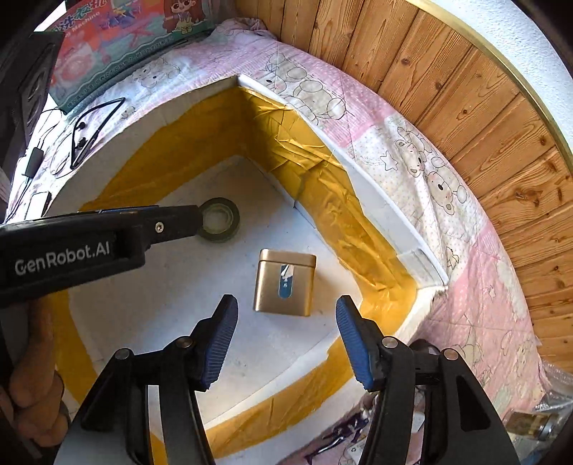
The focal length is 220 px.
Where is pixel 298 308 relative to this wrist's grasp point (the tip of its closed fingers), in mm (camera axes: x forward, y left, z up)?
(37, -8, -15)

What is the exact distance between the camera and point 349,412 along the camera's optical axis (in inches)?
3.21

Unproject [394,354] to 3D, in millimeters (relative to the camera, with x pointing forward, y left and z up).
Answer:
(66, -39, -41)

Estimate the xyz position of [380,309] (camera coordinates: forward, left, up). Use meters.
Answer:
(0.164, -0.077, -0.055)

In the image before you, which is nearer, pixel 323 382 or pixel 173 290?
pixel 323 382

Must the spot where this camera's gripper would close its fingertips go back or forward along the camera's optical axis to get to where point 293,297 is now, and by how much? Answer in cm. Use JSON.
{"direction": "forward", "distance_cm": 3.9}

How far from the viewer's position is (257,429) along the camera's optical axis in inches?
4.43

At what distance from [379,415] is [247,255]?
0.190 m

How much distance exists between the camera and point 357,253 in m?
0.180

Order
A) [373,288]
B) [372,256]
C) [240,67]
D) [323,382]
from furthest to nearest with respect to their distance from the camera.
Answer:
[240,67], [373,288], [372,256], [323,382]

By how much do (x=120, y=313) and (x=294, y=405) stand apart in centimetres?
20.3

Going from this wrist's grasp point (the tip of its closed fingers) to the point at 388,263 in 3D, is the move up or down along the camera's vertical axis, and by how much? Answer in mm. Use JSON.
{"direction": "up", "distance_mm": 22}

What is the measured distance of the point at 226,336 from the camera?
93 millimetres

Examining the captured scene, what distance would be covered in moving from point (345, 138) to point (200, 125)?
19.8 centimetres

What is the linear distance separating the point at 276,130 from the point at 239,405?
25.8 centimetres

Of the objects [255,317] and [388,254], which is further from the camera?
[255,317]

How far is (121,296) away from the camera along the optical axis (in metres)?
0.189

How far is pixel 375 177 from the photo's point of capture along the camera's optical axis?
10.29 inches

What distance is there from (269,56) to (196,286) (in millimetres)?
412

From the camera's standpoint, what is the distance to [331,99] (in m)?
0.292

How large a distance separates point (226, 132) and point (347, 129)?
18.0cm

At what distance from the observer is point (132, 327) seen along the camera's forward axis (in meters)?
0.183

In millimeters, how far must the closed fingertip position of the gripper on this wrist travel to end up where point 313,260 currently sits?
56

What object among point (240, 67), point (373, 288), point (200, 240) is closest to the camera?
point (373, 288)

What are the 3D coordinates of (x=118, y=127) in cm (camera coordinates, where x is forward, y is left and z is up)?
(24.8, 27.9, 19.1)

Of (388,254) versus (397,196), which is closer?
(388,254)

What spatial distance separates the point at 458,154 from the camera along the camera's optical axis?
26.8 cm
